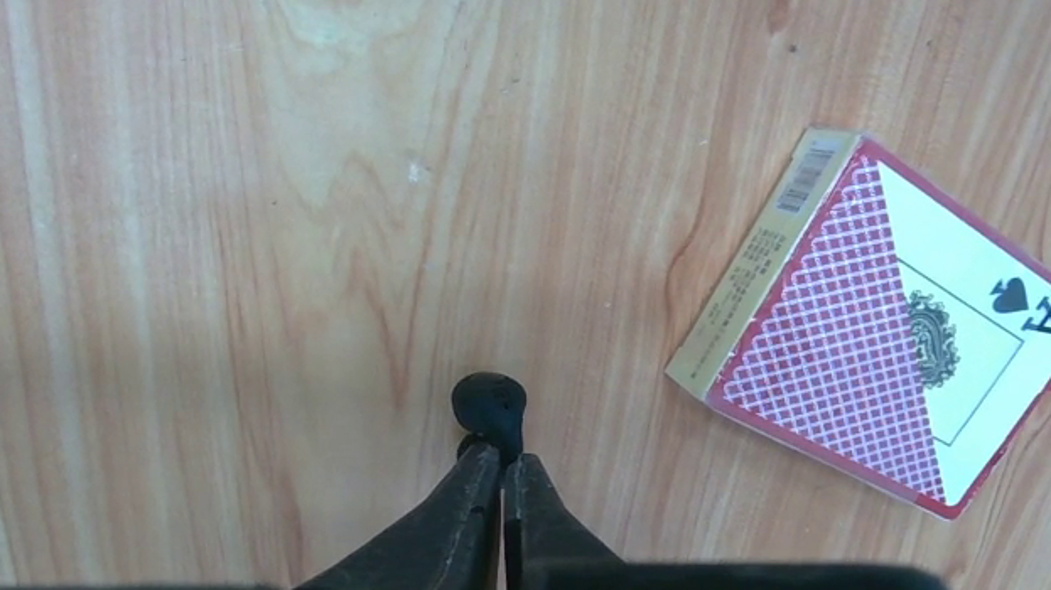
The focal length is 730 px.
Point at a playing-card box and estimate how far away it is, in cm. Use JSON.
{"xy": [888, 332], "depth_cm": 16.6}
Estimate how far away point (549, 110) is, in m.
0.150
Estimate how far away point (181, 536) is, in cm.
16.3
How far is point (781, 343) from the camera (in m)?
0.159
